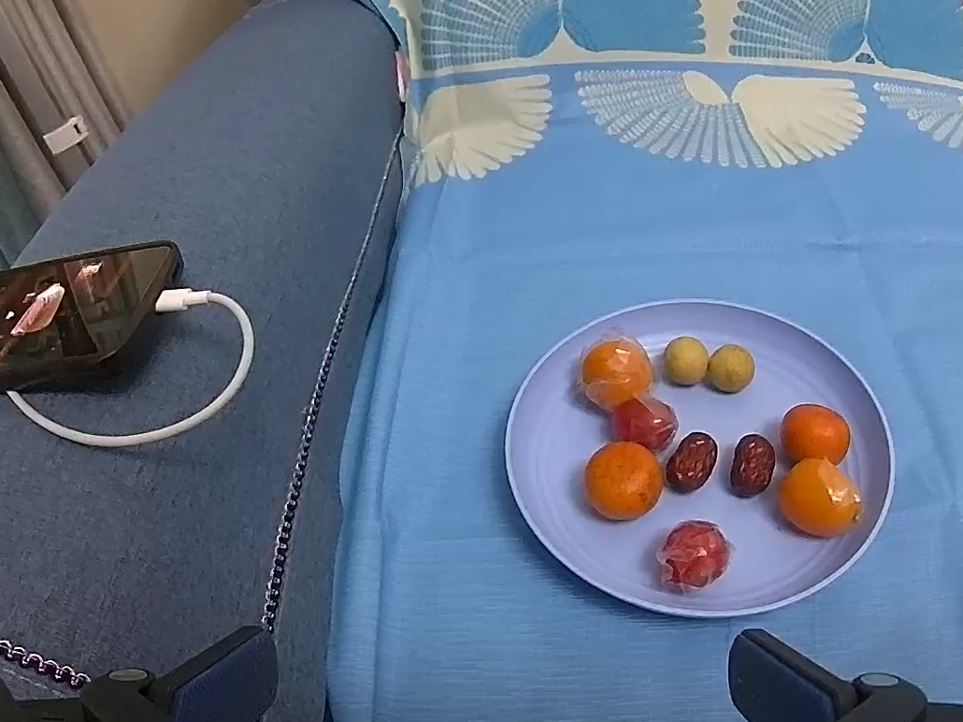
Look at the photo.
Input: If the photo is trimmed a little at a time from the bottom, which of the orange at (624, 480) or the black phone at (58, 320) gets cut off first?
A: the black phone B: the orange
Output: B
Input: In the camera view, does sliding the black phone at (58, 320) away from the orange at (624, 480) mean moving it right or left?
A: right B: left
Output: B
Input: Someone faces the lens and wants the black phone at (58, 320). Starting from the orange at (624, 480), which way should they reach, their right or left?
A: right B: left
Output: A
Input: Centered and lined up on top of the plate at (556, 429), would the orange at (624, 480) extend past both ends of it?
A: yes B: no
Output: B
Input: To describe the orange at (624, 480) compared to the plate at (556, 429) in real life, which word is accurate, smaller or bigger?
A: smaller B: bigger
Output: A
